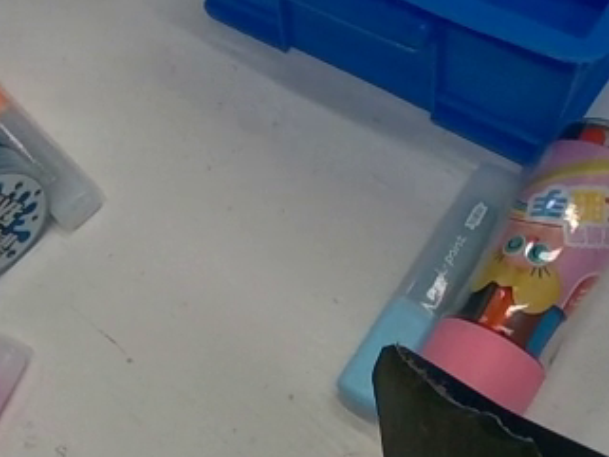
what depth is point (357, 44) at 33.5 cm
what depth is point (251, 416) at 30.1 cm
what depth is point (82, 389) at 31.2 cm
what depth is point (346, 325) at 31.4 cm
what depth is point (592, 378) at 29.6 cm
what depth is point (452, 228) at 31.7 cm
